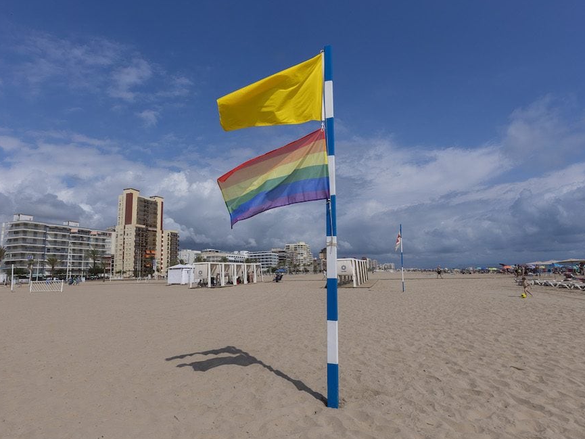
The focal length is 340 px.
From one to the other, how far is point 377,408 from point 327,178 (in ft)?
10.4

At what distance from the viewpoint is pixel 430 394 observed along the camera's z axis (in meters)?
4.90

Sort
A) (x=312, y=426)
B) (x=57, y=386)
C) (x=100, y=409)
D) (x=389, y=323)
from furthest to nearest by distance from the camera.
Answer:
(x=389, y=323), (x=57, y=386), (x=100, y=409), (x=312, y=426)

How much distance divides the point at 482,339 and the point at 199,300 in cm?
1705

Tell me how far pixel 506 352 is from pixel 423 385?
9.86 feet

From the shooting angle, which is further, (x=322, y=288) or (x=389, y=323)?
(x=322, y=288)

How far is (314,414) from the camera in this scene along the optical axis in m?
4.36

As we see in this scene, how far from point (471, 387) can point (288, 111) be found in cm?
500

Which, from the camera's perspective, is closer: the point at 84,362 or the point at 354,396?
the point at 354,396

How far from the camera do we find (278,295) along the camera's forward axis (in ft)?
79.0

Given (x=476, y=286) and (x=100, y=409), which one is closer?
(x=100, y=409)

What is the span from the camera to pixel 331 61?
16.4 ft

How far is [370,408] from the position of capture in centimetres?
446

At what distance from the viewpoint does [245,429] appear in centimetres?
406

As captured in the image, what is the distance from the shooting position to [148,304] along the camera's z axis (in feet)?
65.6

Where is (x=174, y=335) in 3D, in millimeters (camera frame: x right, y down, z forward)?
(-3380, 3357, 10113)

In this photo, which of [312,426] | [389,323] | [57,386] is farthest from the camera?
[389,323]

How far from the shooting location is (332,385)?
15.0ft

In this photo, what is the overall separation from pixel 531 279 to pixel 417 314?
121ft

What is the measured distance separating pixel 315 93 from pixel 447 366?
5.29 meters

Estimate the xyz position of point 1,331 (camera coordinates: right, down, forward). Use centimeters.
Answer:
(-948, 365, 1172)

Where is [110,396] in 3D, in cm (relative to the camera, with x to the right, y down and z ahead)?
(-271, 263, 527)

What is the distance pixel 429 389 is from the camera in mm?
5086
